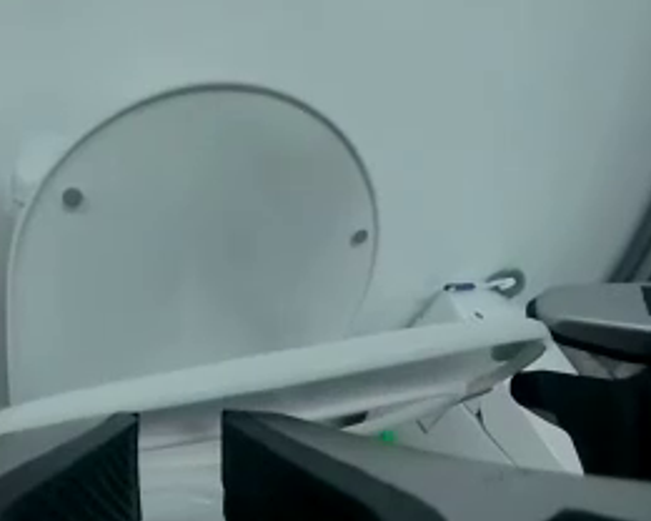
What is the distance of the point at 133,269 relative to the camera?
275 mm

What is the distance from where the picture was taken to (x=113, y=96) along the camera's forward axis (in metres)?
0.382

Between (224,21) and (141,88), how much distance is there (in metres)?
0.136

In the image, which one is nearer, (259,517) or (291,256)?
(259,517)

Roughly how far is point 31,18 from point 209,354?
16.79 inches

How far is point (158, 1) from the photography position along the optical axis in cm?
35.3

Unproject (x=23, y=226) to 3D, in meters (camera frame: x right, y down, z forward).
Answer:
(-0.210, -0.022, 0.209)

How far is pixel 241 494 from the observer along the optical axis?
0.323ft

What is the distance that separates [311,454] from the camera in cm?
8.5

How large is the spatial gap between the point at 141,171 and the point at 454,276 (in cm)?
87.7

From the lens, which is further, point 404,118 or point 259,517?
point 404,118

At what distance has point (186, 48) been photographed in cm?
40.1

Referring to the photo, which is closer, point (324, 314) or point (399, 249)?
point (324, 314)

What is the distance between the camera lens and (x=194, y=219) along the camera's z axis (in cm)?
28.6

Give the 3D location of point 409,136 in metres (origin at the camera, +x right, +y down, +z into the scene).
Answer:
(0.152, -0.211, 0.670)

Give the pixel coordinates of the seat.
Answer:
(331,374)

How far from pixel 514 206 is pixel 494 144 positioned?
0.230 meters

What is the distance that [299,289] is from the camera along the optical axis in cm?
38.4
